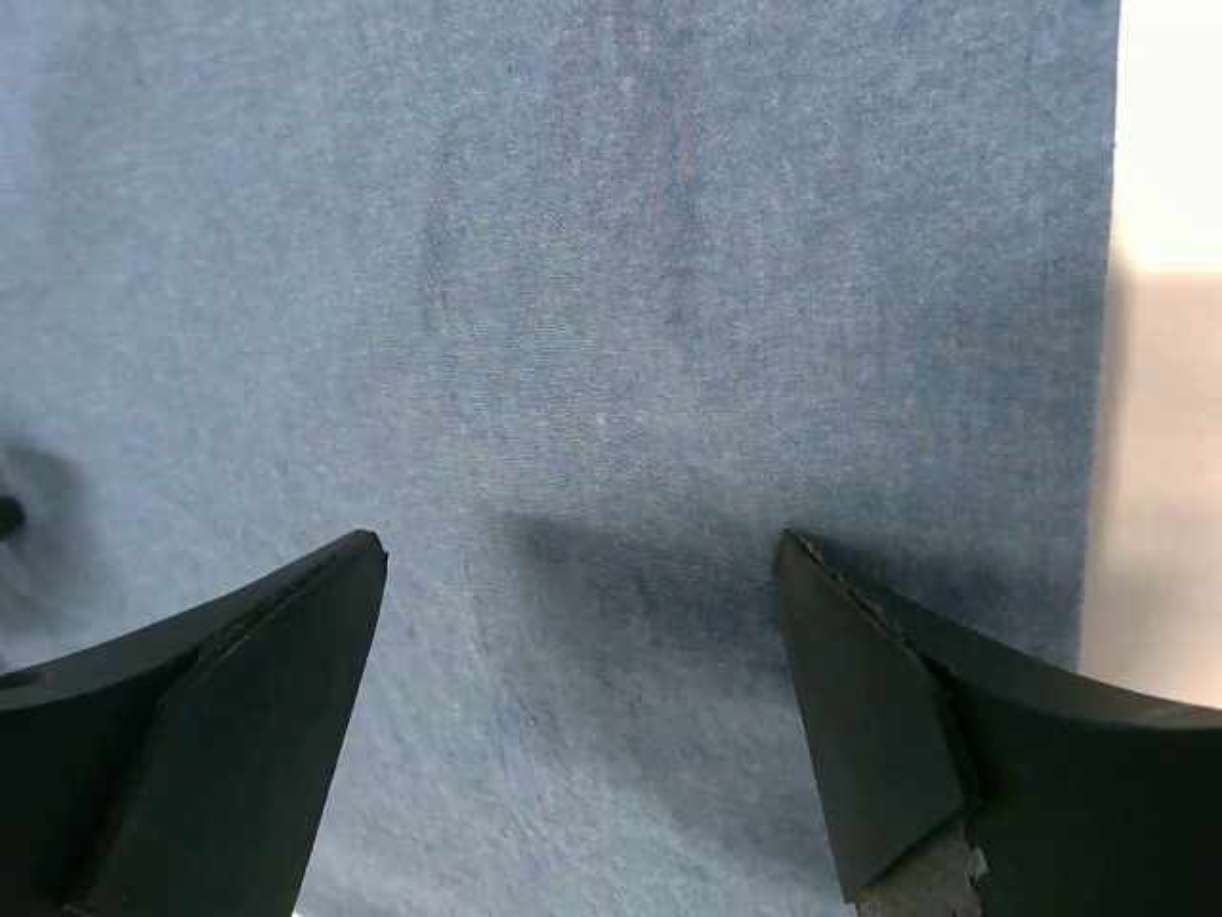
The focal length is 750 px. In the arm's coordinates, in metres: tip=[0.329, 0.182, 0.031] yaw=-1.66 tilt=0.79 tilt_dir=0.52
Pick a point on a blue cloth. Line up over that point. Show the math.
Blue cloth: pixel (575, 297)
Where the gripper would land: (617, 530)
Offset right in the image ≈ -0.008 m
Offset up in the image ≈ 0.049 m
Image right, in the arm's axes = (cos(yaw), sin(yaw)) = (cos(-1.66), sin(-1.66)) = (-0.089, -0.996)
Image up, in the arm's axes = (-sin(yaw), cos(yaw)) = (0.996, -0.089)
Move = offset right × image right + offset up × image up = -0.008 × (-0.089, -0.996) + 0.049 × (0.996, -0.089) = (0.050, 0.004) m
Goal = tip + move = (0.329, 0.182) + (0.050, 0.004) = (0.379, 0.186) m
Distance to move = √(0.050² + 0.004²) = 0.050 m
Lined up already (within 0.02 m)? 0.050 ≥ 0.02, so no
